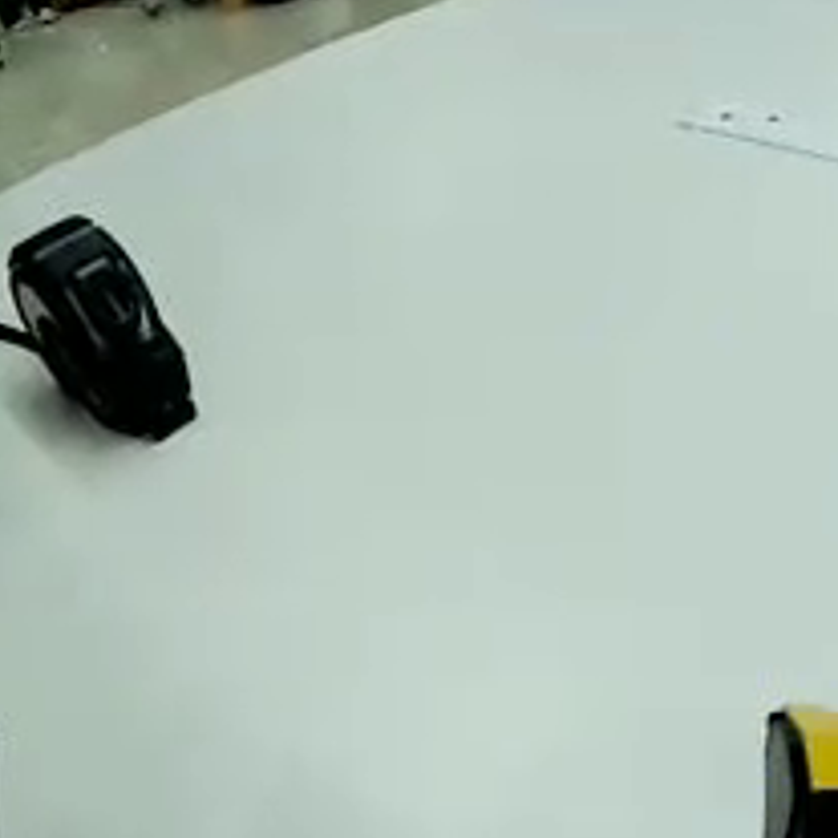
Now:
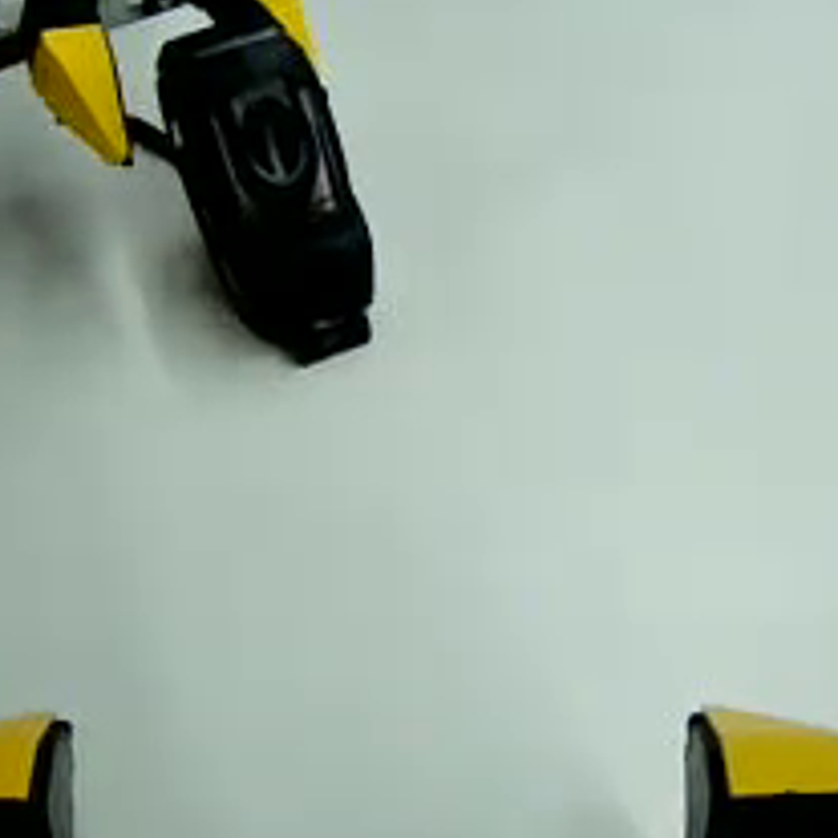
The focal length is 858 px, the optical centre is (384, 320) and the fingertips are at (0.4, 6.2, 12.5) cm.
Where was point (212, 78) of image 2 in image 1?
[54, 266]
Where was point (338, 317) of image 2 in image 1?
[175, 401]
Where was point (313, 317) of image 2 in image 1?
[160, 404]
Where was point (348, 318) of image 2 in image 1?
[181, 401]
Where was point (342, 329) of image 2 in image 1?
[178, 410]
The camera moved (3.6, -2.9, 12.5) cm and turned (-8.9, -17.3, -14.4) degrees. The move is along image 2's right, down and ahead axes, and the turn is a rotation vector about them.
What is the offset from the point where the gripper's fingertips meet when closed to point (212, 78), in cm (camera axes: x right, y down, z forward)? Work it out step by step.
Same point in image 1: (54, 266)
Lens distortion: too large to triangulate
Estimated depth: about 23.1 cm
Right of the camera: about -4.8 cm
Down from the camera: about -6.8 cm
From the fingertips = (right, down, depth) - fingertips = (-4.8, -6.8, 23.1) - (0.4, 6.2, 12.5) = (-5.2, -13.0, 10.6) cm
Would the fingertips close on that exact spot? no
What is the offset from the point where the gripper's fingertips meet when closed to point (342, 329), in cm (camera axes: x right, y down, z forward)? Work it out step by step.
Same point in image 1: (178, 410)
Lens distortion: small
Corrected for the turn = (178, 410) rotated by (8.9, 17.3, 14.4) degrees = (440, 256)
Shift in x = 440 - 342 = 98 px
Pixels from centre = 440 - 384 = 56 px
Depth = (focal length * move right - pixels from centre * move ahead) / shift = (858 * 3.6 - 56 * 12.5) / 98 = (3088.8 - 700) / 98 = 2388.8 / 98 = 24.4 cm
Right of the camera = (x - centre x) * depth / focal length = (342 - 384) * 24.4 / 858 = -1.2 cm
Down from the camera = (y - centre y) * depth / focal length = (329 - 320) * 24.4 / 858 = 0.3 cm
From the fingertips = (right, down, depth) - fingertips = (-1.2, 0.3, 24.4) - (0.4, 6.2, 12.5) = (-1.6, -5.9, 11.9) cm
Would the fingertips close on that exact spot? no
